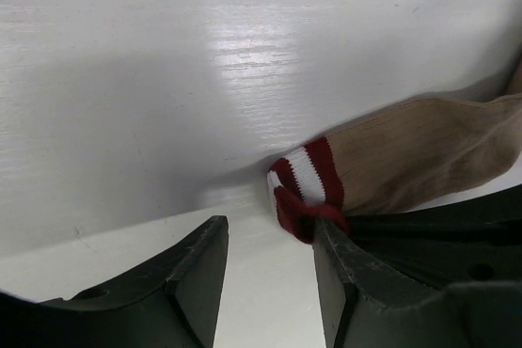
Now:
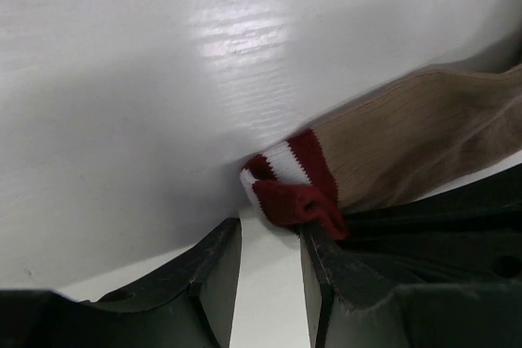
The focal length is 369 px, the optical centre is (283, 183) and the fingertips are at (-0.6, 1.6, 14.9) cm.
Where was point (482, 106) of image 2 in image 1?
[470, 130]
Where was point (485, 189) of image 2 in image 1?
[474, 207]
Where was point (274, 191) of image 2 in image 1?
[291, 190]
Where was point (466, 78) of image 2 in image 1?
[457, 105]
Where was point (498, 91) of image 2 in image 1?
[483, 118]
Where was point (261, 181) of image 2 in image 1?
[282, 182]
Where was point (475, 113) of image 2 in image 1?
[463, 136]
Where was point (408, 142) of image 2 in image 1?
[406, 157]
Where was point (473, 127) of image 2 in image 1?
[461, 149]
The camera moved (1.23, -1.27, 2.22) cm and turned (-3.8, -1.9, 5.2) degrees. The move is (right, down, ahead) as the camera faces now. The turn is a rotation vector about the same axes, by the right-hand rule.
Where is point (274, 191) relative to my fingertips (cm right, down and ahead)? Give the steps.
Match in image 1: (291, 190)
Lens distortion: small
Without the rotation = (291, 190) rotated by (3.8, 1.9, -5.2) degrees = (303, 164)
Shift in x = 303 - 274 = 29 px
Pixels from centre = 303 - 283 = 20 px
Depth = (focal length · move right - pixels from centre · move ahead) / shift = (369 · 1.23 - 20 · 2.22) / 29 = (453.87 - 44.4) / 29 = 409.47 / 29 = 14.1 cm
Right of the camera = (x - centre x) · depth / focal length = (274 - 283) · 14.1 / 369 = -0.3 cm
Down from the camera = (y - centre y) · depth / focal length = (191 - 183) · 14.1 / 369 = 0.3 cm
From the fingertips = (right, down, depth) - fingertips = (-0.3, 0.3, 14.1) - (-0.6, 1.6, 14.9) = (0.3, -1.3, -0.8) cm
Between the fingers? maybe
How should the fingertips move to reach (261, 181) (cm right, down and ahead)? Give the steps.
Match in image 1: (282, 182)
Lens distortion: small
Without the rotation = (282, 182) rotated by (3.8, 1.9, -5.2) degrees = (293, 157)
Shift in x = 293 - 261 = 32 px
Pixels from centre = 293 - 283 = 10 px
Depth = (focal length · move right - pixels from centre · move ahead) / shift = (369 · 1.23 - 10 · 2.22) / 32 = (453.87 - 22.2) / 32 = 431.67 / 32 = 13.5 cm
Right of the camera = (x - centre x) · depth / focal length = (261 - 283) · 13.5 / 369 = -0.8 cm
Down from the camera = (y - centre y) · depth / focal length = (181 - 183) · 13.5 / 369 = -0.1 cm
From the fingertips = (right, down, depth) - fingertips = (-0.8, -0.1, 13.5) - (-0.6, 1.6, 14.9) = (-0.2, -1.7, -1.4) cm
Between the fingers? no
